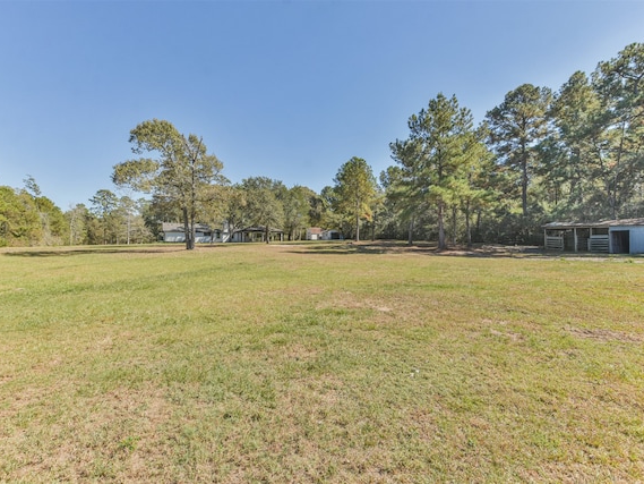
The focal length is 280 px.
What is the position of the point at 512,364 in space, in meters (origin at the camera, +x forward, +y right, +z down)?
(3.84, 2.53, 1.64)

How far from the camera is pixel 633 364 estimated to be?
3841 millimetres

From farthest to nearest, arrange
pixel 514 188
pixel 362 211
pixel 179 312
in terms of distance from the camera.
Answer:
pixel 362 211
pixel 514 188
pixel 179 312

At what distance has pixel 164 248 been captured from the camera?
29984 millimetres

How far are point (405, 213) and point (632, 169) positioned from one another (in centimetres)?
1739

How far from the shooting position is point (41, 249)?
26614mm

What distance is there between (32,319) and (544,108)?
4003cm

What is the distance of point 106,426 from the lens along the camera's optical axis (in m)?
2.55

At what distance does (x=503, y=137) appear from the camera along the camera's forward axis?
101 feet

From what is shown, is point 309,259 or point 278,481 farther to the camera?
point 309,259

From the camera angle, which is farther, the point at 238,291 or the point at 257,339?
the point at 238,291

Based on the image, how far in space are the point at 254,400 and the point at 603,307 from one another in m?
7.62

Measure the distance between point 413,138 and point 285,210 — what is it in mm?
35481

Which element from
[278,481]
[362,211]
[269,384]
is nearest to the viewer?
[278,481]

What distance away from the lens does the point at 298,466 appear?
7.08 feet

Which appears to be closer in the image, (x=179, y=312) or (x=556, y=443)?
(x=556, y=443)

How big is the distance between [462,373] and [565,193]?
134 ft

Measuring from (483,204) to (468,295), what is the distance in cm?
1970

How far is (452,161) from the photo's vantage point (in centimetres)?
2253

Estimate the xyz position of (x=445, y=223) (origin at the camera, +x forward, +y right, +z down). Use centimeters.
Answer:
(3762, 1618, -238)

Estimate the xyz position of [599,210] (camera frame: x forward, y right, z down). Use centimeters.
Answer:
(2737, 2597, -297)

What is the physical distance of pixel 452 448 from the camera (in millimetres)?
2361

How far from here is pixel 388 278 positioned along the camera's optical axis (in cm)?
1045
